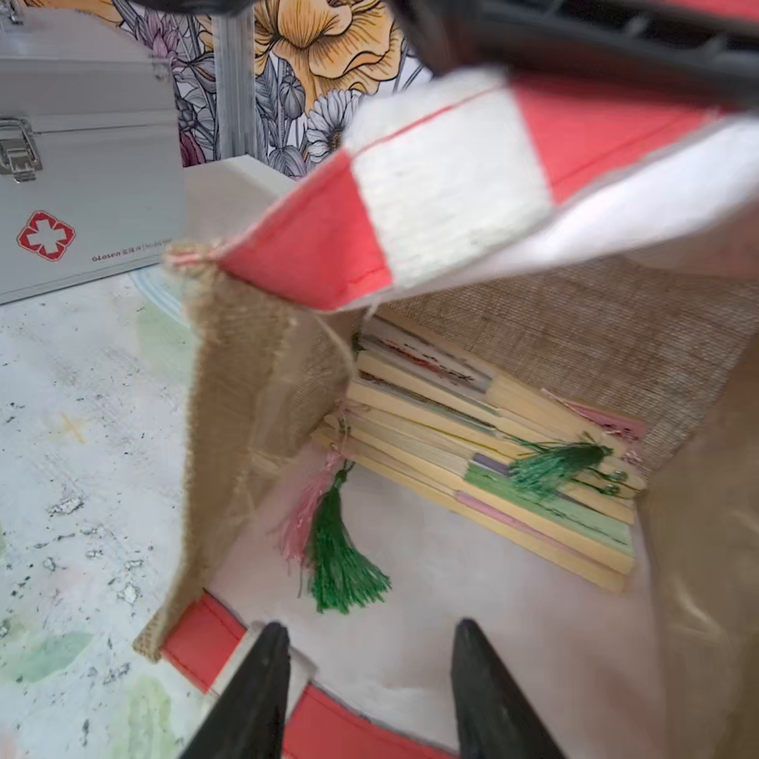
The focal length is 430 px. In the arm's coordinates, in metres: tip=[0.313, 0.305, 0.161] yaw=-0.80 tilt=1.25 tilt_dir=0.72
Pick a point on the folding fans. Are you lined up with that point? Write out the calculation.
Folding fans: at (484, 460)
Where the gripper would land if it went straight down: (325, 747)
Error right in the image ≈ 0.098 m
Error up in the image ≈ 0.151 m
Image right, in the arm's axes = (cos(yaw), sin(yaw)) = (cos(-0.80), sin(-0.80)) = (0.697, -0.717)
Image up, in the arm's axes = (-sin(yaw), cos(yaw)) = (0.717, 0.697)
Move = error right × image right + error up × image up = 0.098 × (0.697, -0.717) + 0.151 × (0.717, 0.697) = (0.177, 0.035) m
New position = tip + move = (0.313, 0.305) + (0.177, 0.035) = (0.490, 0.340) m
Length of the move = √(0.177² + 0.035²) = 0.180 m
Lined up (within 0.02 m)? 0.180 ≥ 0.02, so no
